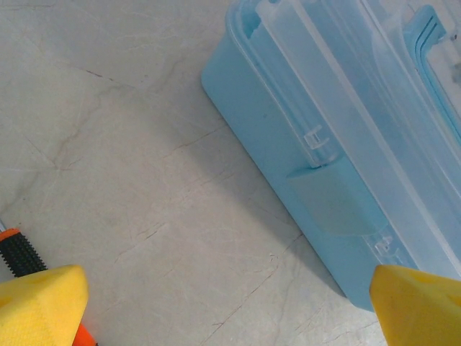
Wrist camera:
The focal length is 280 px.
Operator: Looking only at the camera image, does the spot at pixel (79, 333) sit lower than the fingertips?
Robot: Yes.
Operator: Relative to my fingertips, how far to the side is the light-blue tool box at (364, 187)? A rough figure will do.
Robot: Close to 8 cm right.
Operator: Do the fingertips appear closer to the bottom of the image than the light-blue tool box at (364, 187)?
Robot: Yes.
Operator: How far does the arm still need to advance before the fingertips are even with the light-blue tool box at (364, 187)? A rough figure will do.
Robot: Around 7 cm forward.
